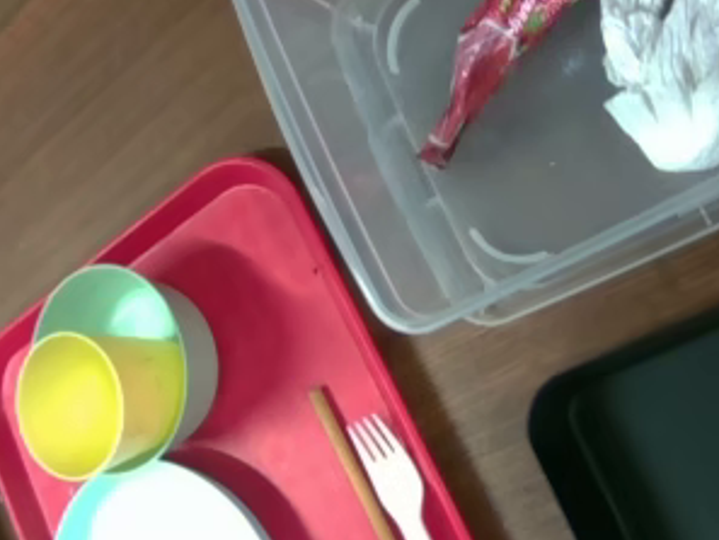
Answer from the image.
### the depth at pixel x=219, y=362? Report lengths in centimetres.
~45.3 cm.

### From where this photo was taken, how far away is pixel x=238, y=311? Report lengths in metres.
~0.448 m.

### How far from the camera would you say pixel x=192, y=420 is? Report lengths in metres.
~0.428 m.

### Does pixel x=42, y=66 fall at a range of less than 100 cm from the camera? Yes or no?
Yes.

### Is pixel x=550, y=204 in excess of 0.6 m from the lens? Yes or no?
No.

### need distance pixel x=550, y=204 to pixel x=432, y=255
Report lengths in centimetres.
~5.9 cm.

